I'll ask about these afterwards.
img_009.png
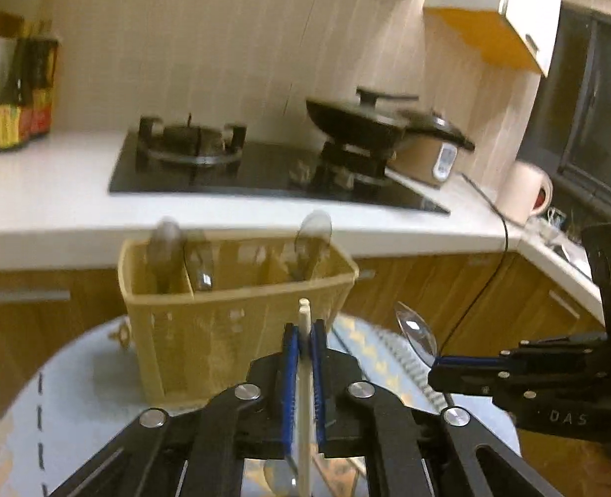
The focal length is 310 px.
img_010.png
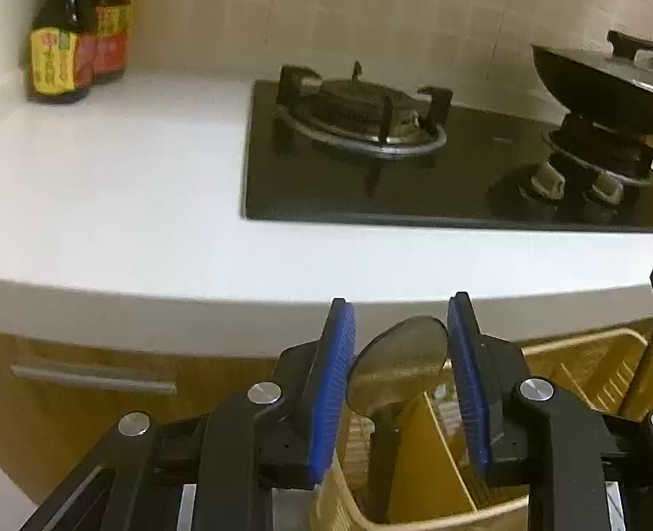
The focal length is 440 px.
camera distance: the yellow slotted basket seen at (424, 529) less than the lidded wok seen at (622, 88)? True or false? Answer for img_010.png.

True

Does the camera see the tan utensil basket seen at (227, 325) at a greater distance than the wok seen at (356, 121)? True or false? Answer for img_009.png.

False

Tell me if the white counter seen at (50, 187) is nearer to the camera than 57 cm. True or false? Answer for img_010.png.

True

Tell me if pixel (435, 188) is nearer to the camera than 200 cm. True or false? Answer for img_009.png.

True

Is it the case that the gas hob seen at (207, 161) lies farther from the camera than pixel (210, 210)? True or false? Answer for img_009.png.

True

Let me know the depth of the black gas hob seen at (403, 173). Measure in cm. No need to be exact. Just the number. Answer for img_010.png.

42

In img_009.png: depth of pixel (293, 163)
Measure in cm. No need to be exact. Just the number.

65

